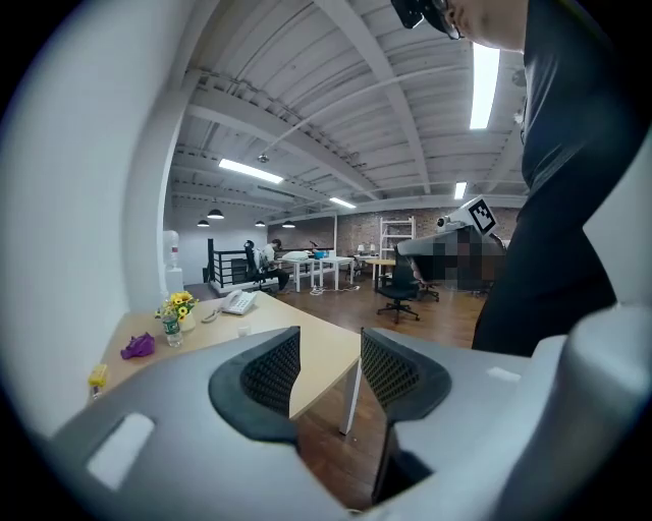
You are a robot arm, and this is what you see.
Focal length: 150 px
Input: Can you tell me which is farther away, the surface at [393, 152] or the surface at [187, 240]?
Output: The surface at [187, 240].
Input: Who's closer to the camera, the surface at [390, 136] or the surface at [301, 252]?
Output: The surface at [390, 136].
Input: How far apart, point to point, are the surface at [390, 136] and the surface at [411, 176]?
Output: Approximately 1.55 m.
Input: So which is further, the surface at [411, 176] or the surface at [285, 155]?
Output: The surface at [411, 176].
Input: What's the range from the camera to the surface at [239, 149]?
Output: Approximately 2.36 m.
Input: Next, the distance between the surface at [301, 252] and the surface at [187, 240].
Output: Approximately 4.18 m.
